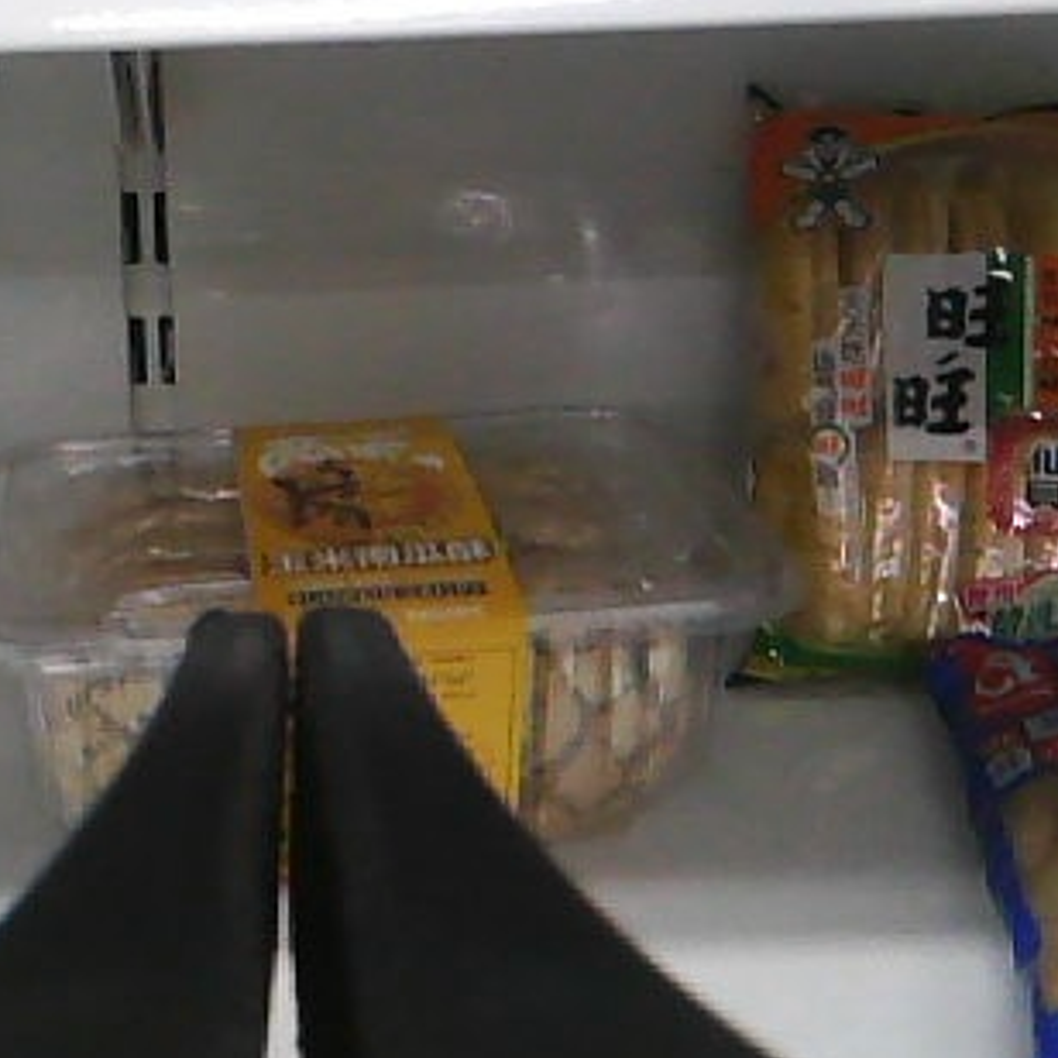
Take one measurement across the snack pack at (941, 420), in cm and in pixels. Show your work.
True span ≈ 17.9 cm
Endpoints: (941, 115), (941, 637)
Span in the image = 637 - 115 = 522 px
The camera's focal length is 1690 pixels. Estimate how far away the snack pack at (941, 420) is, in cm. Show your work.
Distance from the camera = focal length · true span / span in the image = 1690 · 17.9 / 522 = 58.0 cm
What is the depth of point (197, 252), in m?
0.65
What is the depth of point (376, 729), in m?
0.10
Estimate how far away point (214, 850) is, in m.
0.08
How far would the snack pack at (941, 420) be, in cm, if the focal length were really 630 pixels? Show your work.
Distance from the camera = focal length · true span / span in the image = 630 · 17.9 / 522 = 21.6 cm
